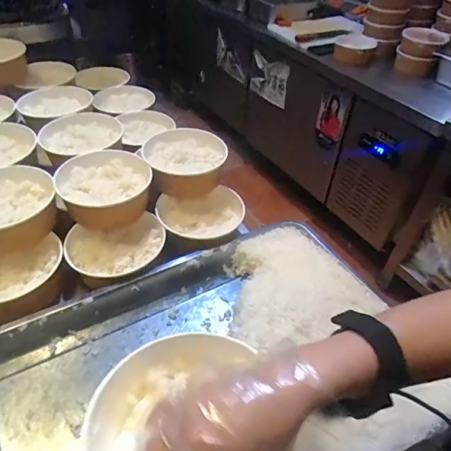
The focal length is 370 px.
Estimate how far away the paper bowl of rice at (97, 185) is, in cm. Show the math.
Edges: (54, 181), (152, 181)
Actual span: about 17.5 cm
Span in the image = 152 - 54 = 98 px
Distance from the camera = focal length * actual span / span in the image = 370 * 17.5 / 98 = 66.1 cm
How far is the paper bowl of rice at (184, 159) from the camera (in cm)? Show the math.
Edges: (141, 155), (228, 155)
Actual span: about 17.0 cm
Span in the image = 228 - 141 = 87 px
Distance from the camera = focal length * actual span / span in the image = 370 * 17.0 / 87 = 72.3 cm
